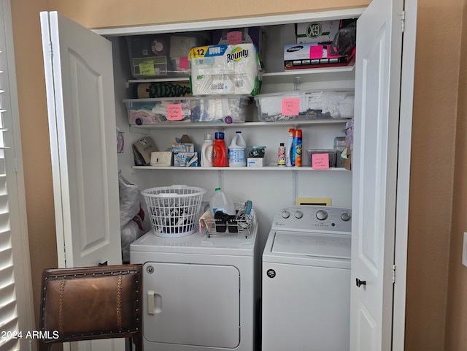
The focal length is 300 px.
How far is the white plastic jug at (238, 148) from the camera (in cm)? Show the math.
Endpoints: (237, 130), (237, 167)
Actual span ≈ 26.1 cm
Apparent span = 167 − 130 = 37 px
Depth = focal length × actual span / apparent span = 300 × 26.1 / 37 = 211.6 cm
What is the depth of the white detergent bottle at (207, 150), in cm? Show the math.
Endpoints: (207, 133), (206, 167)
Actual span ≈ 25.4 cm
Apparent span = √((207 − 206)² + (167 − 133)²) = 34 px
Depth = focal length × actual span / apparent span = 300 × 25.4 / 34 = 224.1 cm
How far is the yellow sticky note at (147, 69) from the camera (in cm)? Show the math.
Endpoints: (139, 68), (154, 68)
Actual span ≈ 10.9 cm
Apparent span = 154 − 139 = 15 px
Depth = focal length × actual span / apparent span = 300 × 10.9 / 15 = 218.0 cm
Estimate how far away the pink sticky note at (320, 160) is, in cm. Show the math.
Endpoints: (311, 161), (329, 161)
Actual span ≈ 11.6 cm
Apparent span = 329 − 311 = 18 px
Depth = focal length × actual span / apparent span = 300 × 11.6 / 18 = 193.3 cm
